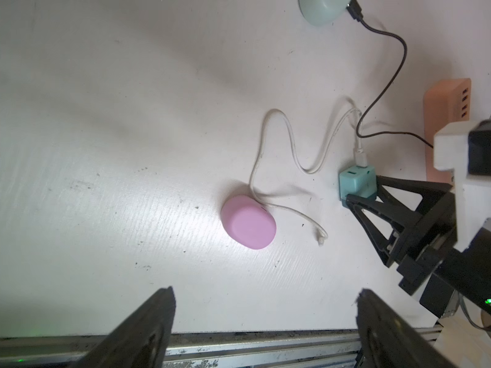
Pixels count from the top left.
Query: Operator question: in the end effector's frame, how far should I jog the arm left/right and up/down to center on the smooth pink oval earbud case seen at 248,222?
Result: It's 0.016m left and 0.031m down.
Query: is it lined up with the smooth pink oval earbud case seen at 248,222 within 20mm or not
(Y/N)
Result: N
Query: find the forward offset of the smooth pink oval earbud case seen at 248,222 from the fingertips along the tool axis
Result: Estimated 0.096m.
